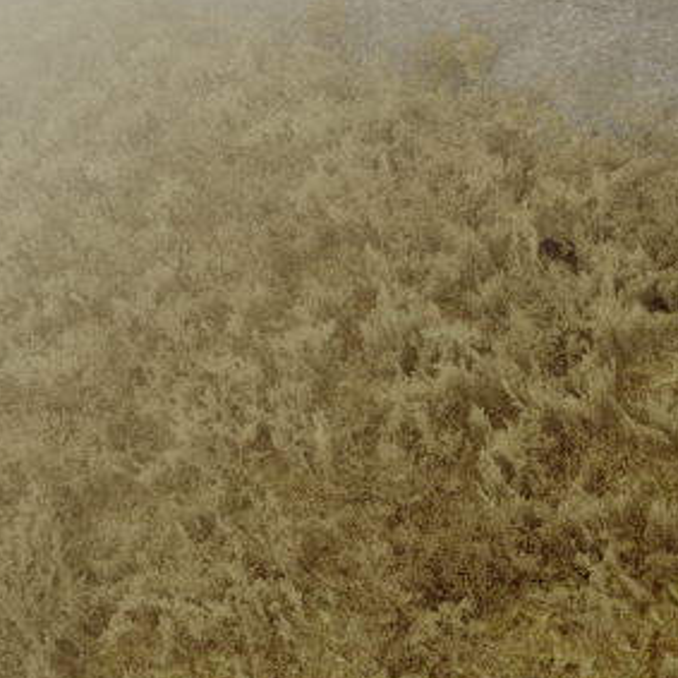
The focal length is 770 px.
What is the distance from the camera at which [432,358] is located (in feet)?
17.1

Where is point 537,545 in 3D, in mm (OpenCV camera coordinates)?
(919, 939, 4132)

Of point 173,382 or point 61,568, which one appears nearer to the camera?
point 61,568

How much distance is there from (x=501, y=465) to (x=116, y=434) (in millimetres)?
2672

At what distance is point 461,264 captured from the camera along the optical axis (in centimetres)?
541

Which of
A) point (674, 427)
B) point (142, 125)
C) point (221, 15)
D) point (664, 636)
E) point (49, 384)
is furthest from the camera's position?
point (221, 15)

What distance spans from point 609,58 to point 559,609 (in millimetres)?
3994

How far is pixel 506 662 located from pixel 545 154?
354 cm

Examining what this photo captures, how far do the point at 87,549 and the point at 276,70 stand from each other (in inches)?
204

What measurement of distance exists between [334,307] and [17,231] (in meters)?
3.40

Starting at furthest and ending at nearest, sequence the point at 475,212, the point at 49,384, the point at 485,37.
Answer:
the point at 485,37 → the point at 475,212 → the point at 49,384

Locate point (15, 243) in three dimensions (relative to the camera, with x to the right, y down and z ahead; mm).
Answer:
(-3203, -945, 7176)

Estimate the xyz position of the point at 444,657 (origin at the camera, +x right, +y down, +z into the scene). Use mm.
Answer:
(457, 1458, 4108)

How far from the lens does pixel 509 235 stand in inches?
221

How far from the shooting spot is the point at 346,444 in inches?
186

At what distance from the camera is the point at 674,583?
13.3 ft

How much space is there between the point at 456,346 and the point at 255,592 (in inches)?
74.0

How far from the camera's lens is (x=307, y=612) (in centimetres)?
442

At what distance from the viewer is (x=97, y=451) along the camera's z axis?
17.7 feet

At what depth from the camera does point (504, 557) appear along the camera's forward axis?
419 centimetres

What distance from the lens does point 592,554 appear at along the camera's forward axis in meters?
4.18

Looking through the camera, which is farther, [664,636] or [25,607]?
[25,607]

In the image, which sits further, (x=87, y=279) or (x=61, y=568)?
(x=87, y=279)
